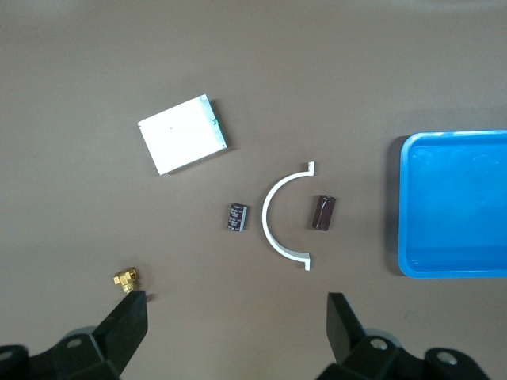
my fingertips and the white curved bracket, less than 19 centimeters apart? Answer yes or no.

No.

